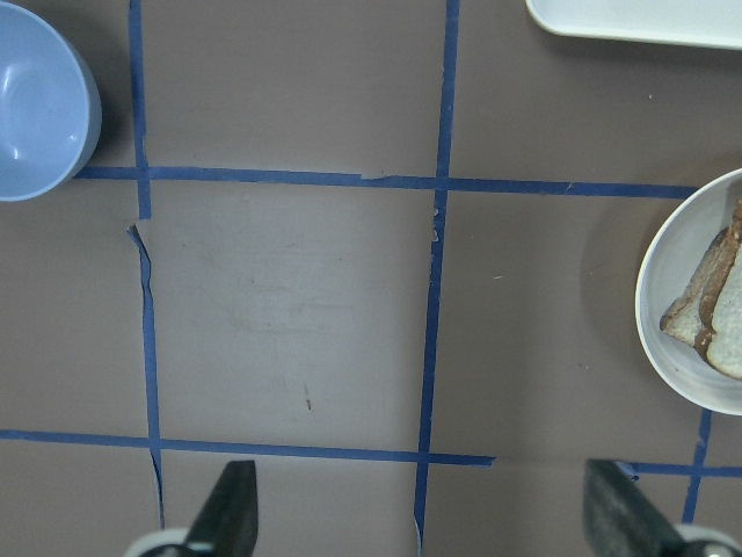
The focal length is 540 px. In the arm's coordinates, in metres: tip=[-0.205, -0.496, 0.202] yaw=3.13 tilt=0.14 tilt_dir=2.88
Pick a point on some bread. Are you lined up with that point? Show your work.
Bread: pixel (704, 318)
Spot straight below the gripper: (348, 309)
Gap right in the image: about 0.272 m
Gap up in the image: about -0.014 m
Image right, in the arm's axes = (cos(yaw), sin(yaw)) = (cos(3.13), sin(3.13)) = (-1.000, 0.012)
Image up, in the arm's axes = (-sin(yaw), cos(yaw)) = (-0.012, -1.000)
Move = gap right * image right + gap up * image up = 0.272 * (-1.000, 0.012) + (-0.014) * (-0.012, -1.000) = (-0.272, 0.017) m
New position = tip + move = (-0.205, -0.496) + (-0.272, 0.017) = (-0.477, -0.479) m
Length of the move = sqrt((-0.272)^2 + 0.017^2) = 0.273 m
Lined up (within 0.02 m)? 0.273 >= 0.02, so no
